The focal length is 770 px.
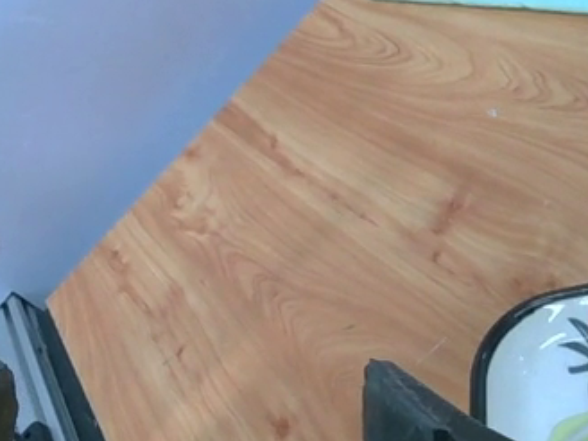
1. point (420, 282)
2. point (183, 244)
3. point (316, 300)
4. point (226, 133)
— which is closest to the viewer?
point (420, 282)

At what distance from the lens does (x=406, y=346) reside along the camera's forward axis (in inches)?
17.90

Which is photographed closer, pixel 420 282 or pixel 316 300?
pixel 420 282

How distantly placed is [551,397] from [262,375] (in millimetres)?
193

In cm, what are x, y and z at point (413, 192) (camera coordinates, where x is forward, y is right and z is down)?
(52.9, 7.8, -1.8)

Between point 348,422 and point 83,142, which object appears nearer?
point 348,422

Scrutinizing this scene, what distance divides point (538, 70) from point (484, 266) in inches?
5.92

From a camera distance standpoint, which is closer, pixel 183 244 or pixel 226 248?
pixel 226 248

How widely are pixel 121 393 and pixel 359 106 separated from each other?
29.2cm

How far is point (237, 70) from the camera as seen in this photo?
79.6cm

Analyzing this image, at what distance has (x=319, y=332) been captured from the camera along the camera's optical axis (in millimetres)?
500

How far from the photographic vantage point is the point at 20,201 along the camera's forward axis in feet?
2.465

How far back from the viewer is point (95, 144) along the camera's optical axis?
2.499 ft

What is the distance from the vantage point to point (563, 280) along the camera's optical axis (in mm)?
422

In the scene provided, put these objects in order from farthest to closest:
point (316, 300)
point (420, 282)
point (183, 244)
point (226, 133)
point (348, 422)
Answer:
1. point (226, 133)
2. point (183, 244)
3. point (316, 300)
4. point (420, 282)
5. point (348, 422)

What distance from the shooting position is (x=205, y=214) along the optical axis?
663 mm

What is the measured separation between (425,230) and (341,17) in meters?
0.287

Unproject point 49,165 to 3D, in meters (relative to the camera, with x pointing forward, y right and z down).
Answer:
(0.750, -0.243, -0.054)

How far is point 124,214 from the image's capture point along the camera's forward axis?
2.652 feet

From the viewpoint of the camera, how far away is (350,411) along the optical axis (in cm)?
44.8

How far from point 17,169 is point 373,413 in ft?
2.198

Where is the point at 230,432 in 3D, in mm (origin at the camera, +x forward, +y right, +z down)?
(494, -42, 139)

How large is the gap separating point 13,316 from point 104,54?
0.277 m
